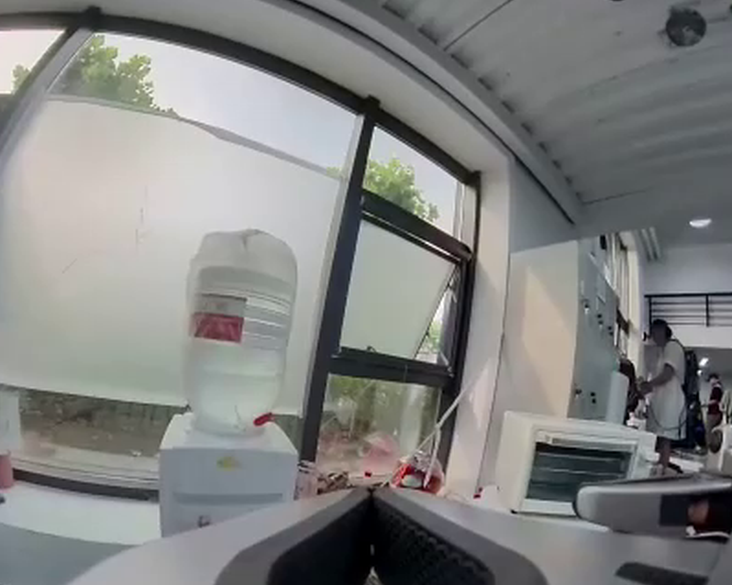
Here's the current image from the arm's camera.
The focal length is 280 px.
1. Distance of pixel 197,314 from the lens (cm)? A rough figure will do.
57 cm
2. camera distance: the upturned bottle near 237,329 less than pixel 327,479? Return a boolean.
true
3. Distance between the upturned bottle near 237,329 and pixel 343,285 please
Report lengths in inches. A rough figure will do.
30 in
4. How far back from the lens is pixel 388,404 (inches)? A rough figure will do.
61 in
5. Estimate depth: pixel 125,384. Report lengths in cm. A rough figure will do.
84 cm
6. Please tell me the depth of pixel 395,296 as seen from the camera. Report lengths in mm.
1569 mm
